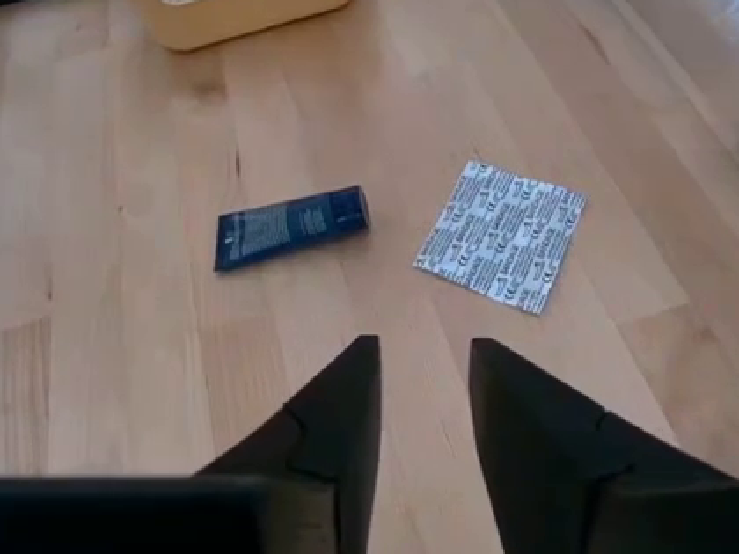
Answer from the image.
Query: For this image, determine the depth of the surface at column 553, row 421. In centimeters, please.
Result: Estimated at 7.2 cm.
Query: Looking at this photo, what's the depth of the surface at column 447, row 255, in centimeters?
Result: Its depth is about 35.5 cm.
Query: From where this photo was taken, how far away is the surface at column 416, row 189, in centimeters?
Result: The camera is 38.5 cm from the surface at column 416, row 189.
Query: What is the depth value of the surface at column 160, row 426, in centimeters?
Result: The camera is 32.5 cm from the surface at column 160, row 426.
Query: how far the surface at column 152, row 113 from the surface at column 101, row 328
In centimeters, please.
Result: I get 18.6 cm.
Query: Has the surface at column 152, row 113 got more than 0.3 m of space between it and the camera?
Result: Yes
